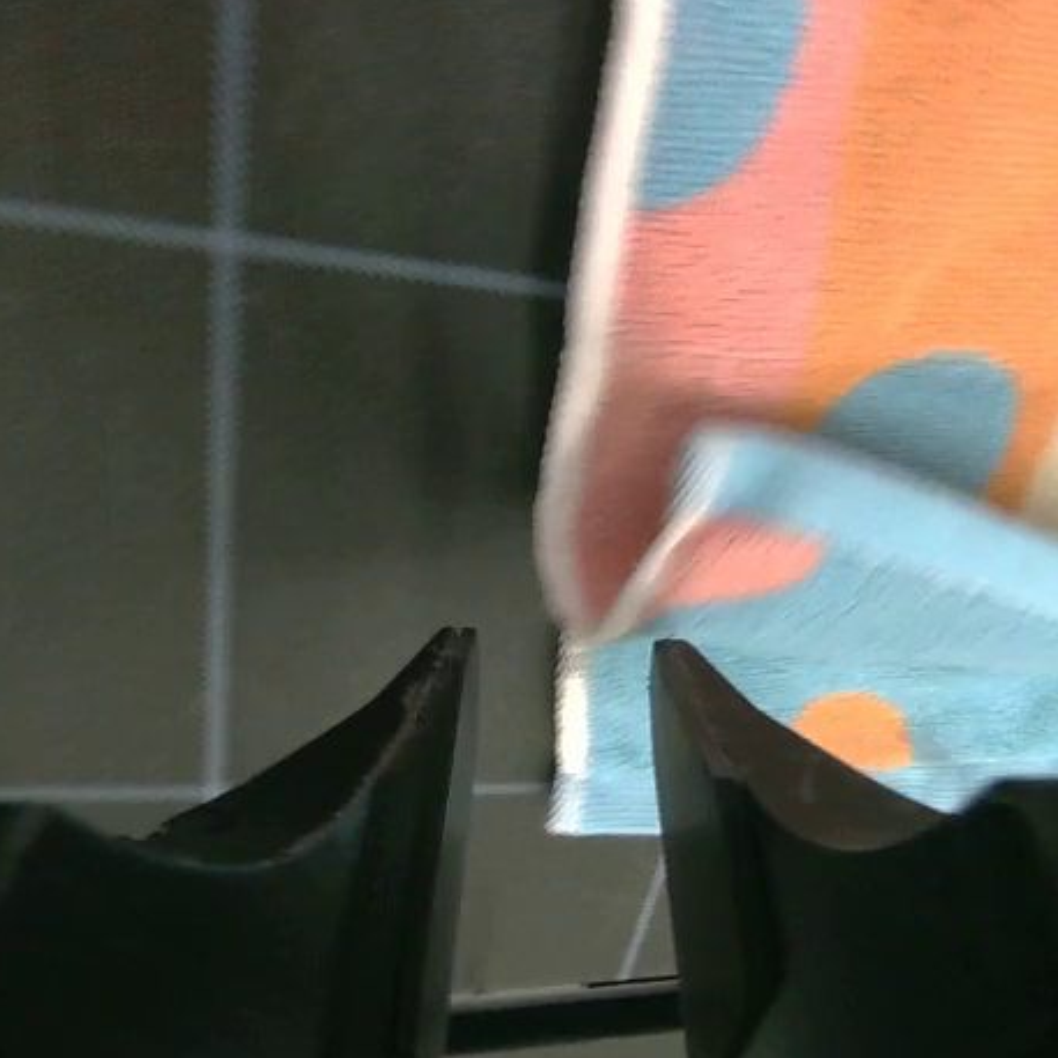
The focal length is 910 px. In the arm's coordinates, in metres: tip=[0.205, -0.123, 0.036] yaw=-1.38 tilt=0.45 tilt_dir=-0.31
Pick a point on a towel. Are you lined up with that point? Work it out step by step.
Towel: pixel (952, 292)
Going straight down, the gripper lands at: (532, 580)
Error right in the image ≈ 0.074 m
Error up in the image ≈ 0.052 m
Image right, in the arm's axes = (cos(yaw), sin(yaw)) = (cos(-1.38), sin(-1.38)) = (0.190, -0.982)
Image up, in the arm's axes = (-sin(yaw), cos(yaw)) = (0.982, 0.190)
Move = error right × image right + error up × image up = 0.074 × (0.190, -0.982) + 0.052 × (0.982, 0.190) = (0.065, -0.063) m
Goal = tip + move = (0.205, -0.123) + (0.065, -0.063) = (0.270, -0.186) m
Distance to move = √(0.065² + (-0.063)²) = 0.091 m
Lined up (within 0.02 m)? 0.091 ≥ 0.02, so no
